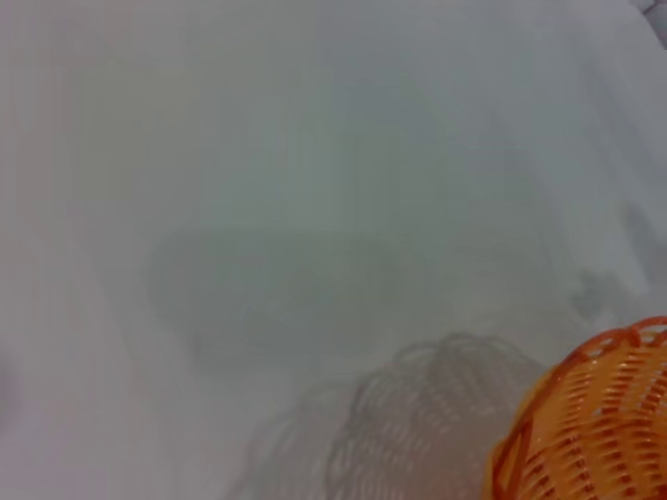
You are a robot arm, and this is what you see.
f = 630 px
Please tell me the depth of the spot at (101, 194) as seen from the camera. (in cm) About 21.1 cm.
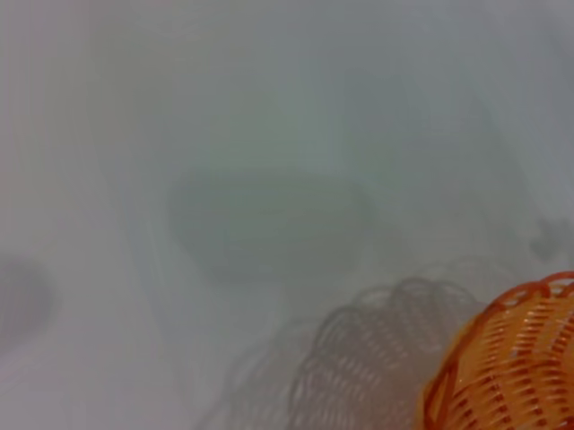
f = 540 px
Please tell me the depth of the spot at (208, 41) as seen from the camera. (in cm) About 27.0 cm.
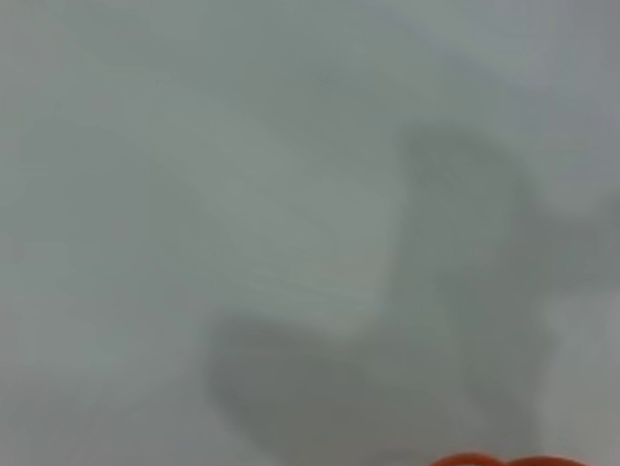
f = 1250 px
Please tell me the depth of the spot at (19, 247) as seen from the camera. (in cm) About 43.3 cm.
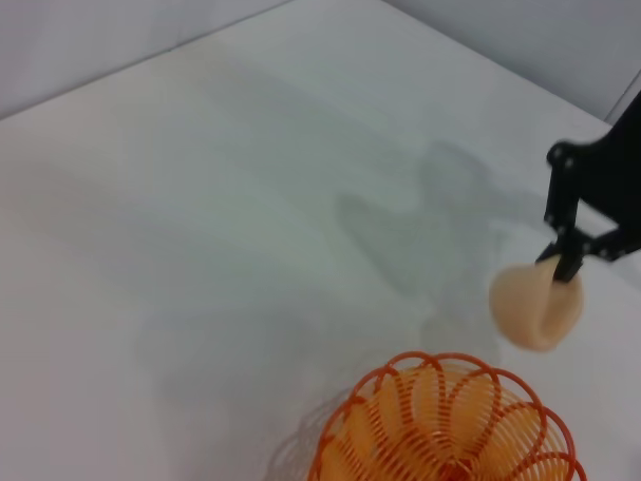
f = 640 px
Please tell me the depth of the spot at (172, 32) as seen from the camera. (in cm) About 57.8 cm.
